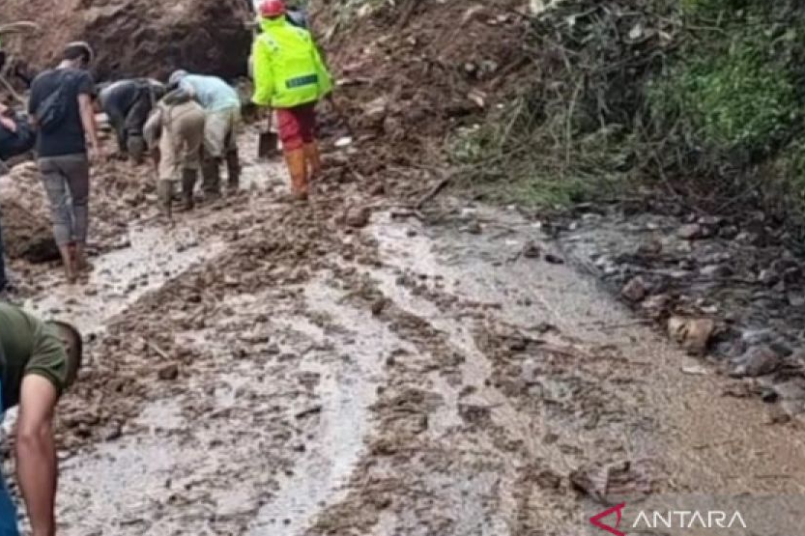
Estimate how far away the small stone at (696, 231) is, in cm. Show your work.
Edges: (676, 232), (711, 231)
Real size: about 22.2 cm
Size in the image = sqrt((711 - 676)^2 + (232 - 231)^2) = 35 px
Focal length: about 1310 px
Depth = focal length * real size / size in the image = 1310 * 22.2 / 35 = 830.9 cm
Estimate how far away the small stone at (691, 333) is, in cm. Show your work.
Edges: (666, 331), (716, 331)
Real size: about 24.8 cm
Size in the image = 716 - 666 = 50 px
Depth = focal length * real size / size in the image = 1310 * 24.8 / 50 = 649.8 cm
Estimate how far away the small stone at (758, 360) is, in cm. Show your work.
Edges: (734, 368), (782, 361)
Real size: about 22.5 cm
Size in the image = sqrt((782 - 734)^2 + (368 - 361)^2) = 49 px
Depth = focal length * real size / size in the image = 1310 * 22.5 / 49 = 601.5 cm
